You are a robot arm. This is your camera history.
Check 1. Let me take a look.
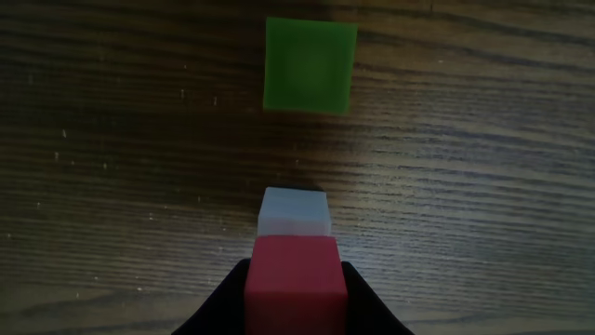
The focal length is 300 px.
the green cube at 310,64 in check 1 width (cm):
2.6
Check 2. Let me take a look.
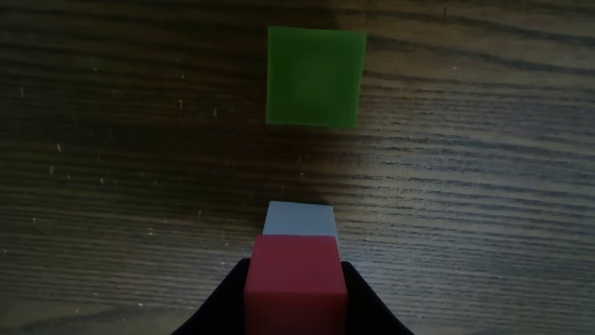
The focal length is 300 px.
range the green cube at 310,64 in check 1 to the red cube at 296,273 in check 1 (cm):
5.9
